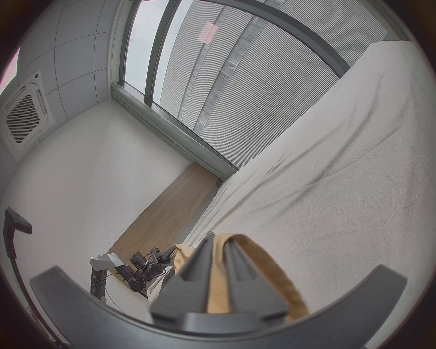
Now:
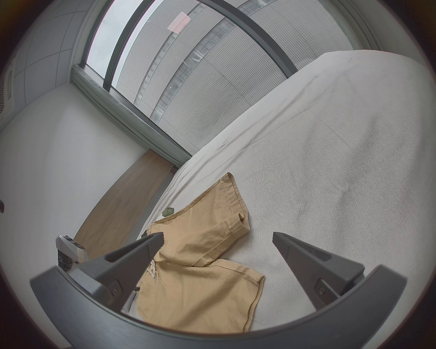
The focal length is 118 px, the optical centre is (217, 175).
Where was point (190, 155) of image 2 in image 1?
[236, 168]
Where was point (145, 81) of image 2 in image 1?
[186, 93]
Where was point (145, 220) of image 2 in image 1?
[186, 234]
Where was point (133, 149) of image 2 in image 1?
[178, 162]
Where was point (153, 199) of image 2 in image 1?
[196, 213]
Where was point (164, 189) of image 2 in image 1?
[208, 203]
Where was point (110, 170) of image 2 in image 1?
[155, 182]
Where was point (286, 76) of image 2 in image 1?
[338, 75]
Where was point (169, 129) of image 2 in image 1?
[213, 141]
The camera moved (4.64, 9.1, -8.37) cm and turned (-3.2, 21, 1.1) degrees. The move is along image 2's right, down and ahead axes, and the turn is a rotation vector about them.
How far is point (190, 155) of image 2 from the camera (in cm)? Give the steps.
Match in image 1: (236, 168)
Lens distortion: small
With the camera's turn undone = (236, 168) rotated by (3.2, -21, -1.1) degrees = (192, 161)
Parallax in y = 161 - 155 = 6 px, too small to triangulate
Estimated depth ≈ 144.3 cm
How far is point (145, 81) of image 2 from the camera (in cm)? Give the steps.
Match in image 1: (186, 93)
Lens distortion: too large to triangulate
Estimated depth ≈ 96.6 cm
